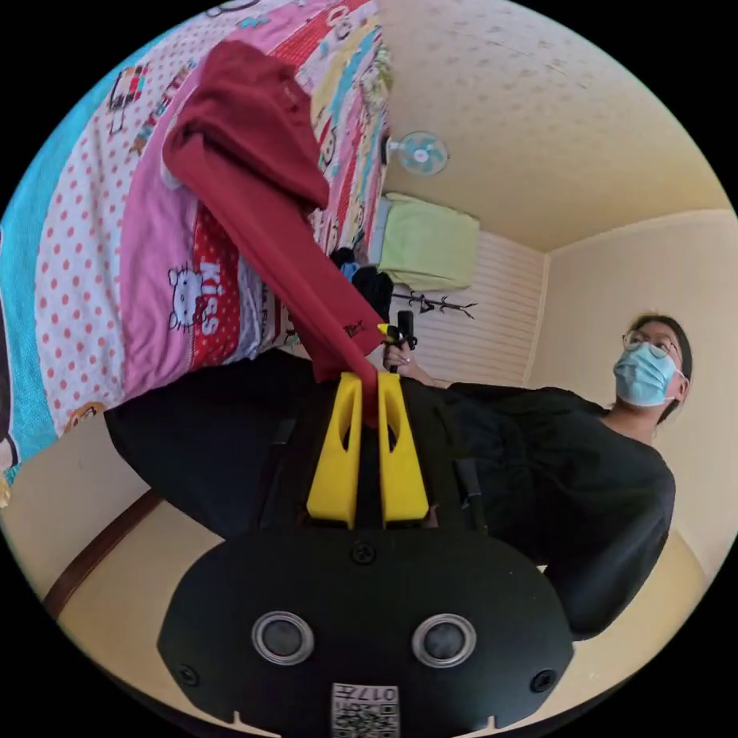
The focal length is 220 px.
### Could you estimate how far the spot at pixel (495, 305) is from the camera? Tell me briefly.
Looks like 279 centimetres.

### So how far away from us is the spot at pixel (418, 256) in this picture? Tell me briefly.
That's 252 centimetres.

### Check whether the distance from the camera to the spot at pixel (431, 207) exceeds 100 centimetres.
yes

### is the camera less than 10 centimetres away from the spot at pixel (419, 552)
yes

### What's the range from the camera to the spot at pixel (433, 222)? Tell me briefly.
231 centimetres.

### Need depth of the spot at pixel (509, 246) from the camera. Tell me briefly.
The camera is 252 centimetres from the spot at pixel (509, 246).

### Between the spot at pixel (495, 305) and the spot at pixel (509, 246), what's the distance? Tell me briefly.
Approximately 89 centimetres.

